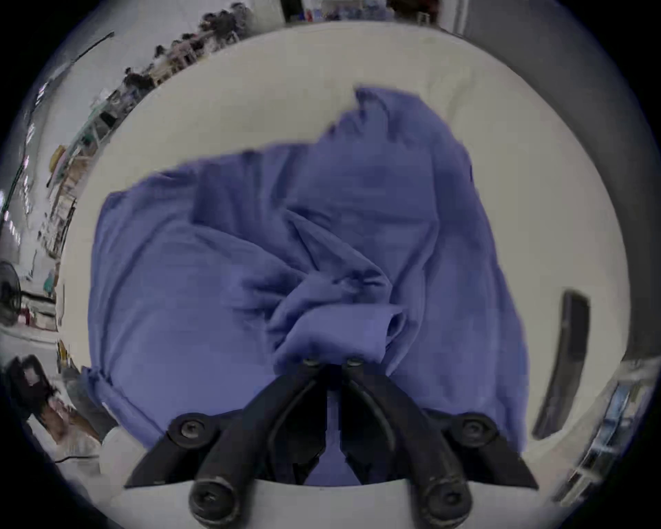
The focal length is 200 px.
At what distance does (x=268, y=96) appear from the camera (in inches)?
7.51
